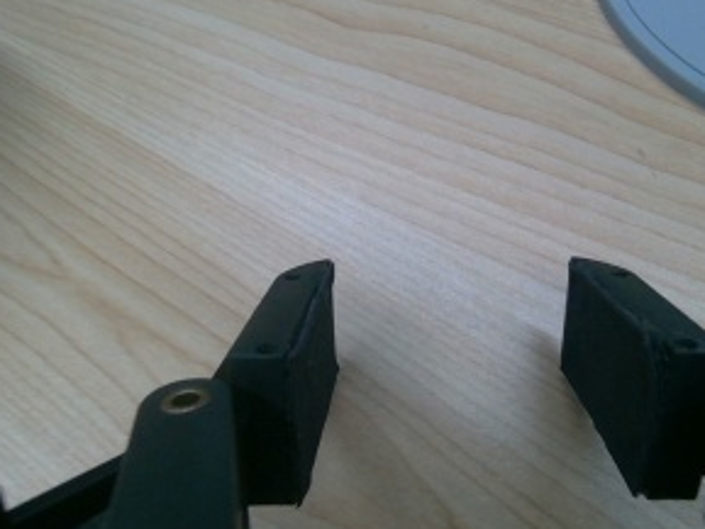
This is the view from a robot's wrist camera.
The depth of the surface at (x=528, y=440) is 0.099 metres.
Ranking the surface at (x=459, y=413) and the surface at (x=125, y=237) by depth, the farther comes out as the surface at (x=125, y=237).
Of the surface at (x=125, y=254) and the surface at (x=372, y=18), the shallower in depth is the surface at (x=125, y=254).
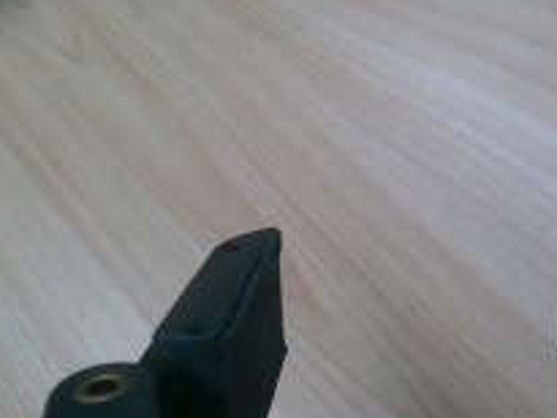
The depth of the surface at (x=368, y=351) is 0.158 metres.
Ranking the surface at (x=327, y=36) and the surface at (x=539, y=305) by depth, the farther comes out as the surface at (x=327, y=36).
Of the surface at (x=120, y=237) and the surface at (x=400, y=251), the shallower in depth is the surface at (x=400, y=251).
